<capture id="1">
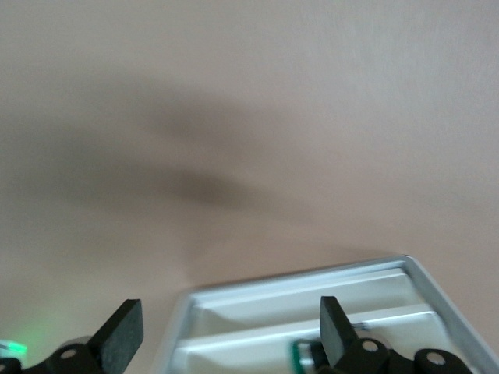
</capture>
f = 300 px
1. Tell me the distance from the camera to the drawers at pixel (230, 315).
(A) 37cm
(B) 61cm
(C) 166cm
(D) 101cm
A
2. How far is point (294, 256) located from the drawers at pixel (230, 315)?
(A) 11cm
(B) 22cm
A
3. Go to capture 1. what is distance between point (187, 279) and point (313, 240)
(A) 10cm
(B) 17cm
B
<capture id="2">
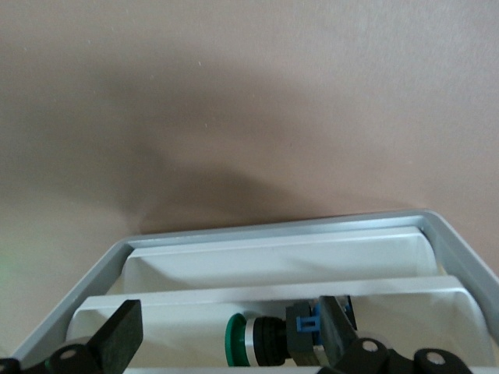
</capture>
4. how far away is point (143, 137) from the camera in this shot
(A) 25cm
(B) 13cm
A
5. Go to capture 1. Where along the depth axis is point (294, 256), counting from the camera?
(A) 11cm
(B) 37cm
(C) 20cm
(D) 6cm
B
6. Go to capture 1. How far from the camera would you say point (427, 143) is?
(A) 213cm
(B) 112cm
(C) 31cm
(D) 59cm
C
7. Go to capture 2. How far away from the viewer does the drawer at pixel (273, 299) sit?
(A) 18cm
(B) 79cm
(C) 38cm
A
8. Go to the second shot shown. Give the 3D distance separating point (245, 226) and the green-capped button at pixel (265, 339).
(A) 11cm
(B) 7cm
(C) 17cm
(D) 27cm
A
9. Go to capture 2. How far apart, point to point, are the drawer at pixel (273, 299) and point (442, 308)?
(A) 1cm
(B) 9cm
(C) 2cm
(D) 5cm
B
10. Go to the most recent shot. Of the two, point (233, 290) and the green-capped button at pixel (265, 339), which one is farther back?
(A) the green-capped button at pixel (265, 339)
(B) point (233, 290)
B
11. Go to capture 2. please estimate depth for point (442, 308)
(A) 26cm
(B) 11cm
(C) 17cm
C
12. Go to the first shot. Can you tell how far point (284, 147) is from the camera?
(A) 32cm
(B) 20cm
A
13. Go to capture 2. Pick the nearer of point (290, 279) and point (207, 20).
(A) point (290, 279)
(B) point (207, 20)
B
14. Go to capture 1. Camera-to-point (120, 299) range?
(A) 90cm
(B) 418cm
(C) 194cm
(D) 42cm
D
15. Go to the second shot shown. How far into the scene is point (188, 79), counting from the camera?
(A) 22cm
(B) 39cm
A
